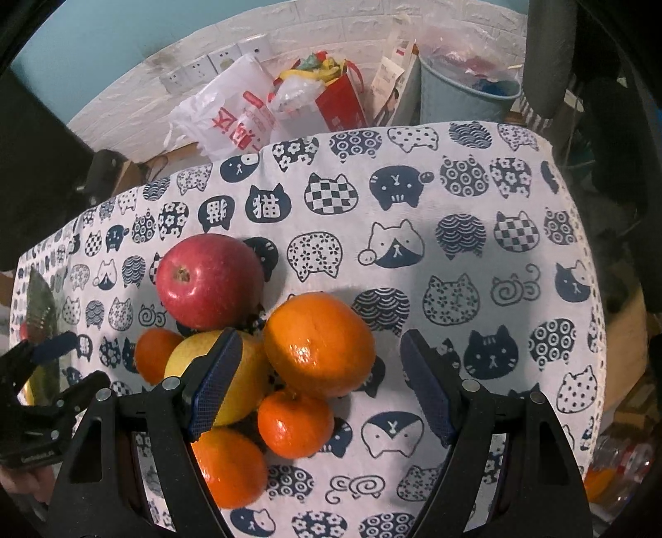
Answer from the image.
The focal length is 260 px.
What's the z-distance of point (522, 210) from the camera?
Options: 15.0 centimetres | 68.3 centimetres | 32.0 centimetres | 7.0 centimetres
15.0 centimetres
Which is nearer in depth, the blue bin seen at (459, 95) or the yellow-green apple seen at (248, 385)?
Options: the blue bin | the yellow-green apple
the yellow-green apple
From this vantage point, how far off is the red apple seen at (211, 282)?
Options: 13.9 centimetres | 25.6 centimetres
13.9 centimetres
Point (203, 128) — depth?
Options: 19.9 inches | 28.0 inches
19.9 inches
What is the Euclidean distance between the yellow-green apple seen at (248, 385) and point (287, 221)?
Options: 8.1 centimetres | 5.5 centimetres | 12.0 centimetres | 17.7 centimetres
12.0 centimetres
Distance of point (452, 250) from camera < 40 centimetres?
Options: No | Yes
Yes
